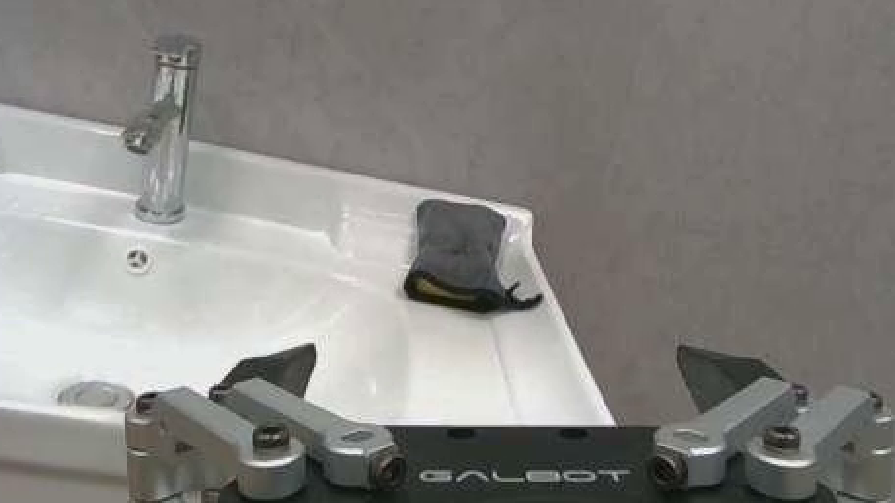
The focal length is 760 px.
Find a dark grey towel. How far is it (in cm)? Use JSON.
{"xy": [455, 275], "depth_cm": 70.8}
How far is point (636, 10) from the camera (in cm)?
83.1
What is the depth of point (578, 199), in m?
0.89
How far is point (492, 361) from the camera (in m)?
0.62
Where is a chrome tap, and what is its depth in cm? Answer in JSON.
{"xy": [155, 135], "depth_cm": 66.0}
